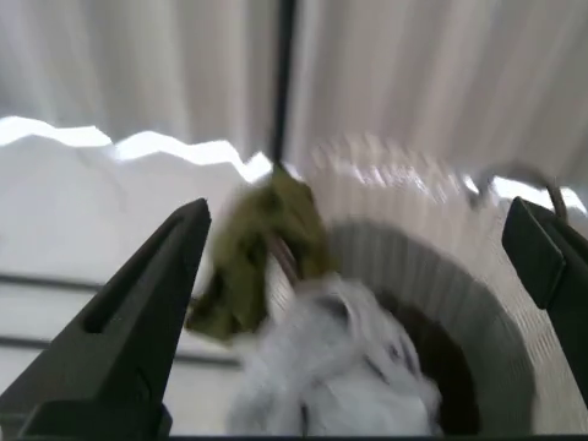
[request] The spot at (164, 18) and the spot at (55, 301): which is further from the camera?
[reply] Looks like the spot at (164, 18).
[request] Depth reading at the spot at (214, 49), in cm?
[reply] It's 109.0 centimeters away.
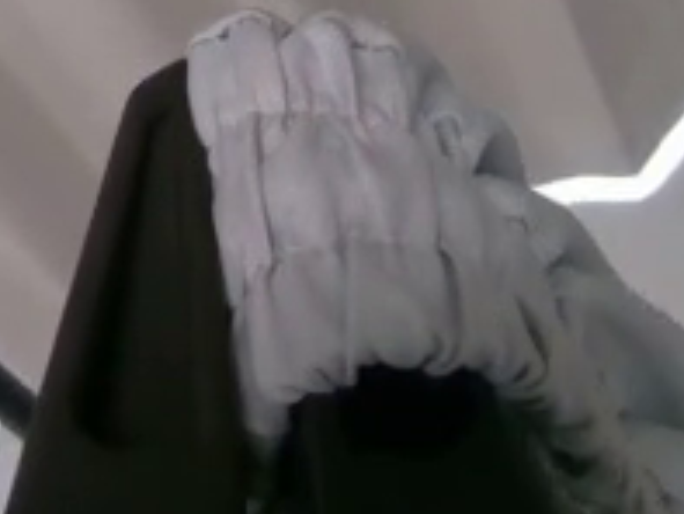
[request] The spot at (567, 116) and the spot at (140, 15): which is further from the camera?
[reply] Looks like the spot at (567, 116).
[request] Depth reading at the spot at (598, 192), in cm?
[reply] It's 149.9 centimeters away.
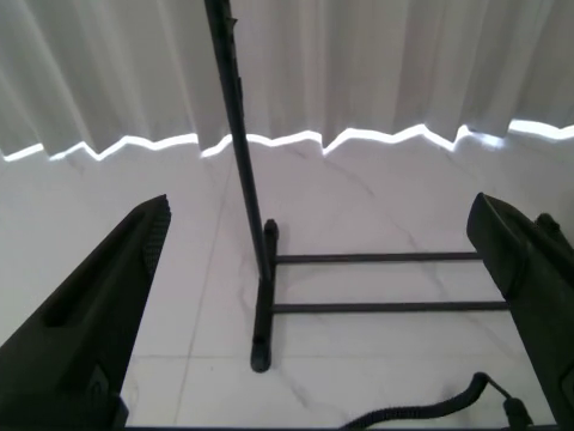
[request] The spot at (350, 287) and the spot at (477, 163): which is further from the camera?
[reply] Looks like the spot at (477, 163).
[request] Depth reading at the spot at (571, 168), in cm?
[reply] It's 119.3 centimeters away.
